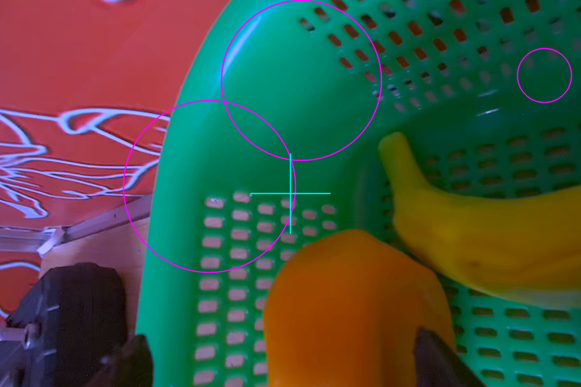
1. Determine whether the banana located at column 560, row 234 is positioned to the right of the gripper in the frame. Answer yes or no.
yes
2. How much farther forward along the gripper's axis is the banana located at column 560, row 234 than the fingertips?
roughly 0.017 metres
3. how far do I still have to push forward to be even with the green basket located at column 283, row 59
roughly 0.079 metres
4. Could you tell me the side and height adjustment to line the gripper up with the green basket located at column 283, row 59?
0.002 metres to the right and 0.052 metres up
